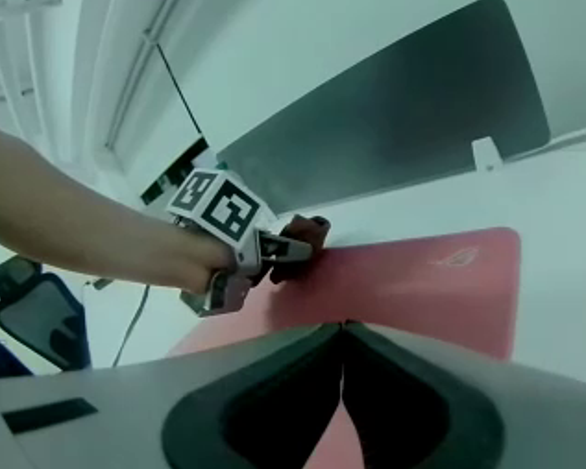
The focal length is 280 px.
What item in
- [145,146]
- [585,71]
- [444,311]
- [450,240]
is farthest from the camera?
[145,146]

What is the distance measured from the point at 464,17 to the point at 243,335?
1.773ft

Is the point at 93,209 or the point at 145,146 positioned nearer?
the point at 93,209

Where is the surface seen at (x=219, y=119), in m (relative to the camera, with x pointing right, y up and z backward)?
(-0.348, 0.509, -1.200)

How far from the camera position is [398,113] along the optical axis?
1.369 feet

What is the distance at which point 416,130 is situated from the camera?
41.5cm

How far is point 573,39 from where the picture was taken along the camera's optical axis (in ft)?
1.01

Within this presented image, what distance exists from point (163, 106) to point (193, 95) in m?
0.35

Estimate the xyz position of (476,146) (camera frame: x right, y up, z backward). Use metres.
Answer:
(0.287, 0.132, -0.365)

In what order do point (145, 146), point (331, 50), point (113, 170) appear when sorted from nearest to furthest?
point (331, 50)
point (145, 146)
point (113, 170)

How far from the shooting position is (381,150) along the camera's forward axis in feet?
1.58

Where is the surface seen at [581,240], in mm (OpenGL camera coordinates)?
(256, -19, -176)

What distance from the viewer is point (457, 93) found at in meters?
0.34

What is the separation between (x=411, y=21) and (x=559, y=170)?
0.52m

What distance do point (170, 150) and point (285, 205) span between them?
1.28 metres

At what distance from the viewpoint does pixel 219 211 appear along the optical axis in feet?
0.99

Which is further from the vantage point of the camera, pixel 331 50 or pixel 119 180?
pixel 119 180

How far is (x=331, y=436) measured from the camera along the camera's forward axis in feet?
0.63

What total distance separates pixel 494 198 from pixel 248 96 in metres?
0.96

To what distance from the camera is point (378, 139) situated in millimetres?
471

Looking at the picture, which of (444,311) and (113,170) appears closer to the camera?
(444,311)

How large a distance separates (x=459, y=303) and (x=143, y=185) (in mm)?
2688

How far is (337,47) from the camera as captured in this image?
0.68 meters
